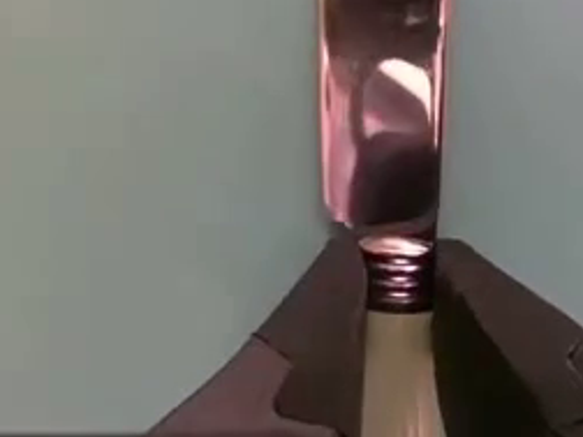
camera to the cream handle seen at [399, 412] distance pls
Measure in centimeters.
I'd say 11.1 cm.
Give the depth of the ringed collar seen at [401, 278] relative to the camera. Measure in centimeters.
About 10.7 cm from the camera.
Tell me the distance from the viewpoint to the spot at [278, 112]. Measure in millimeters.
About 110 mm from the camera.
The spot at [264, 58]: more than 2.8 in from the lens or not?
yes
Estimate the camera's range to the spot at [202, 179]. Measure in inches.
Looks like 4.5 in.
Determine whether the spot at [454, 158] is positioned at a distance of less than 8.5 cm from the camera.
no
